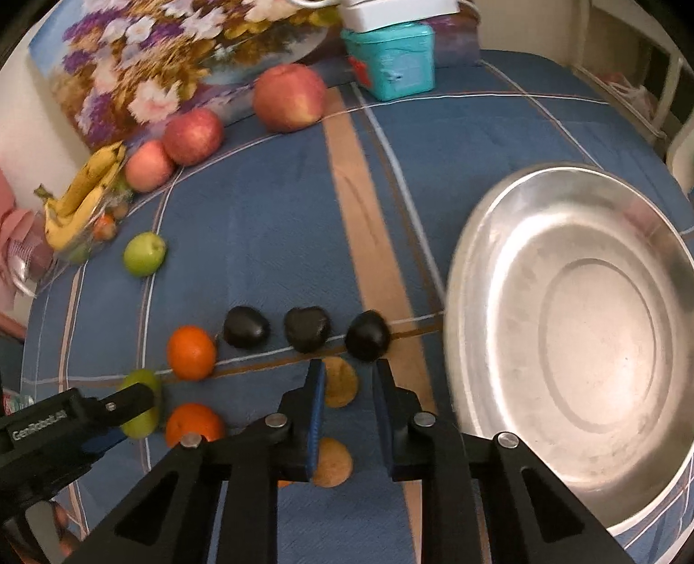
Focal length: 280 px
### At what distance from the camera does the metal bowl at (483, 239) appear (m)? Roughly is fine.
I'd estimate 0.13 m.

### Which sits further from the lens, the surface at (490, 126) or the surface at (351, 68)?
The surface at (351, 68) is farther.

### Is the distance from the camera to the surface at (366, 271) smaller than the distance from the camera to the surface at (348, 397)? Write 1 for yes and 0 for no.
0

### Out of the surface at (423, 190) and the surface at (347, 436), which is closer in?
The closer one is the surface at (347, 436).

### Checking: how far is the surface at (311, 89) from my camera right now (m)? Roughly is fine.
That's 0.21 m.

